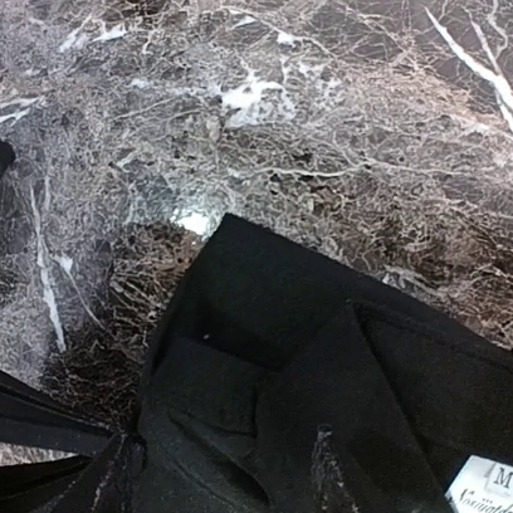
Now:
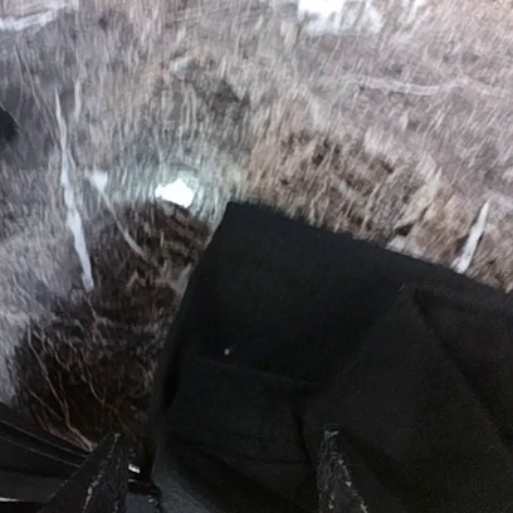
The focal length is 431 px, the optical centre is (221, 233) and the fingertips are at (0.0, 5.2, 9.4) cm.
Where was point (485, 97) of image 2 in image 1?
[391, 173]
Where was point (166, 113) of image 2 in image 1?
[115, 207]
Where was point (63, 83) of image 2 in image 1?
[36, 176]
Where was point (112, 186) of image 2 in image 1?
[76, 269]
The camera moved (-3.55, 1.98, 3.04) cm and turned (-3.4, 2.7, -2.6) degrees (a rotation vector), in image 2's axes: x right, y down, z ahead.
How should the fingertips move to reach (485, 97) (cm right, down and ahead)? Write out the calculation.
In image 1: (391, 173)
Lens distortion: too large to triangulate
Depth by eye ≈ 13.0 cm
Right of the camera ≈ 9.5 cm
Down from the camera ≈ -4.9 cm
From the fingertips = (right, down, depth) - fingertips = (9.5, -4.9, 13.0) - (0.0, 5.2, 9.4) = (9.5, -10.1, 3.6) cm
Would closing now pinch that exact spot? no
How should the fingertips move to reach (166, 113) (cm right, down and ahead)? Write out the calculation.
In image 1: (115, 207)
Lens distortion: small
Without the rotation = (115, 207) rotated by (3.4, -2.7, 2.6) degrees = (94, 175)
Parallax in x = 94 - 166 = -72 px
Pixels from centre = 94 - 221 = -127 px
Depth = (focal length × move right - pixels from centre × move ahead) / parallax = (431 × (-3.55) - (-127) × 3.04) / (-72) = (-1530.05 - (-386.08)) / (-72) = -1143.97 / (-72) = 15.9 cm
Right of the camera = (x - centre x) × depth / focal length = (166 - 221) × 15.9 / 431 = -2.0 cm
Down from the camera = (y - centre y) × depth / focal length = (113 - 233) × 15.9 / 431 = -4.4 cm
From the fingertips = (right, down, depth) - fingertips = (-2.0, -4.4, 15.9) - (0.0, 5.2, 9.4) = (-2.0, -9.6, 6.5) cm
Would closing now pinch that exact spot? no
